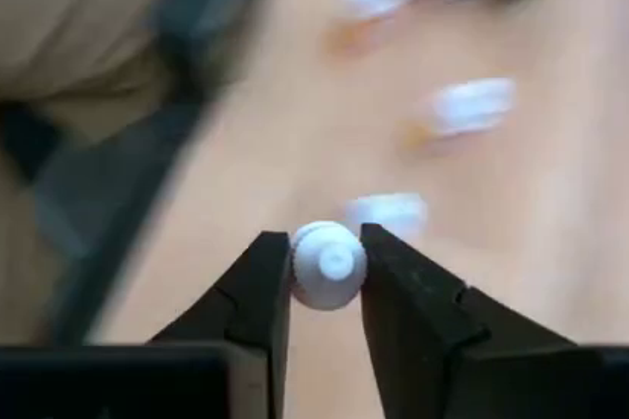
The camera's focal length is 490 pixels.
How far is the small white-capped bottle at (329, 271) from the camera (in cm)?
9.4
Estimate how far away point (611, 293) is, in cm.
20.0
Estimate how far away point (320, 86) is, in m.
0.219
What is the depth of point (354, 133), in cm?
21.3
